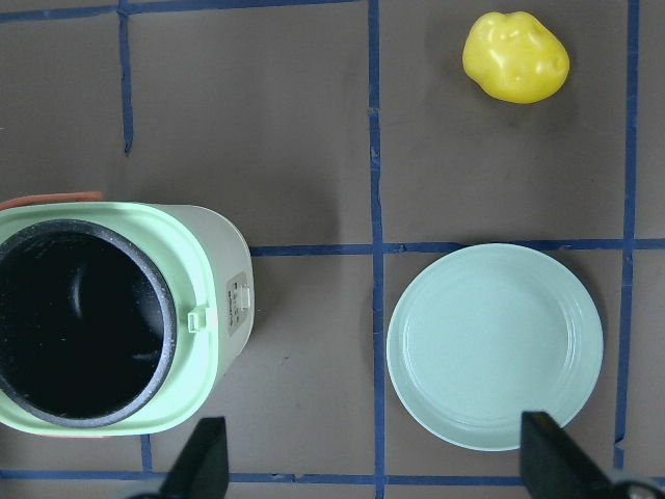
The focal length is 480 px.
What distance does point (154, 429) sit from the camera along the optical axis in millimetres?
317

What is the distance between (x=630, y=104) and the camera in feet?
1.467

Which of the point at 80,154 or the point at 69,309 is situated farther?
the point at 80,154

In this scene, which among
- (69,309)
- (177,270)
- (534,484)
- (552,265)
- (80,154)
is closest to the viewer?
(534,484)

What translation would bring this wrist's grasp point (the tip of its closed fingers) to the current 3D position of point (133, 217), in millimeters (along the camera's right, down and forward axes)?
(-139, -78, 145)

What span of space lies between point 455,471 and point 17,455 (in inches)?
18.54

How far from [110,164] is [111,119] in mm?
45

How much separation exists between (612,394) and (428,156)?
0.971 ft

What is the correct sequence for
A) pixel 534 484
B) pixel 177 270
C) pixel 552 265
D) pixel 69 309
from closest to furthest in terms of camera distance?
pixel 534 484 → pixel 177 270 → pixel 69 309 → pixel 552 265

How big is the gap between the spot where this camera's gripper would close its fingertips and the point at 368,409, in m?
0.349

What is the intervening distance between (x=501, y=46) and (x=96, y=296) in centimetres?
41.2

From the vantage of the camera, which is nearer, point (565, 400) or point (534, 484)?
point (534, 484)

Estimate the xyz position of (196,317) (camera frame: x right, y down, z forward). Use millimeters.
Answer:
(-88, 44, 309)

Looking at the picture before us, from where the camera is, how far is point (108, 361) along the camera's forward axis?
0.408m

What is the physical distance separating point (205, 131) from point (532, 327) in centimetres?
37.2

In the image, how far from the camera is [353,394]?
0.492 meters

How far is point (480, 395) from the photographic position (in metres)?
0.476

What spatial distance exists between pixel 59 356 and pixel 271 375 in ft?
0.648

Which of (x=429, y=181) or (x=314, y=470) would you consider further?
(x=314, y=470)

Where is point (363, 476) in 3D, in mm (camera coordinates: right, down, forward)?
(29, 235, 500)

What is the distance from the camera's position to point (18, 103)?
0.486m

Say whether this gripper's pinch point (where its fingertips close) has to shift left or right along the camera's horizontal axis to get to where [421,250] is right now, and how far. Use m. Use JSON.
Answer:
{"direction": "right", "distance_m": 0.073}

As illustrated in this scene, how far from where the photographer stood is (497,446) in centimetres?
46.9

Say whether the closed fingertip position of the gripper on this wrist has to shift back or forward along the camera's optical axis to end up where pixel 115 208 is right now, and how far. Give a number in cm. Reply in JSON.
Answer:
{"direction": "forward", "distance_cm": 14.9}

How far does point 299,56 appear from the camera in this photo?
463mm

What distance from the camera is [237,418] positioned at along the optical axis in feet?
1.649

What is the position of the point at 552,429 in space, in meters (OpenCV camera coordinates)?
(0.060, 0.050, 0.133)
